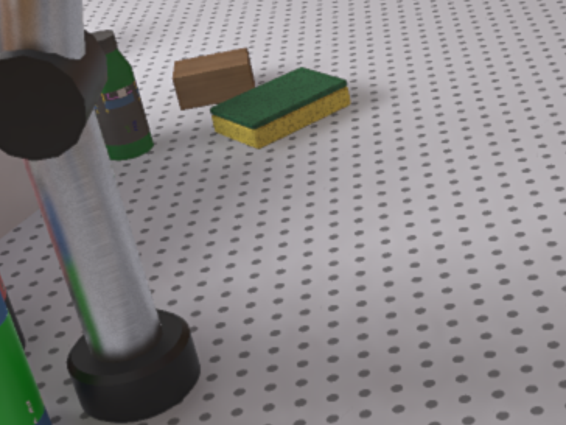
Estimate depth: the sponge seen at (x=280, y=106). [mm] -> 955 millimeters
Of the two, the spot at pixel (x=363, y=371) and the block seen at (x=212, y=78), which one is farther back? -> the block seen at (x=212, y=78)
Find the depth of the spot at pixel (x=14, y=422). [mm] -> 622 millimeters
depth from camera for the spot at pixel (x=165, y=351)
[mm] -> 635 millimeters
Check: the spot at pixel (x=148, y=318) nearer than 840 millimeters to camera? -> yep
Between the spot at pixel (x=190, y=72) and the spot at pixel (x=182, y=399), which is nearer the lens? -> the spot at pixel (x=182, y=399)
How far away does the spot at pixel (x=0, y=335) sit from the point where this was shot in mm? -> 605 millimeters
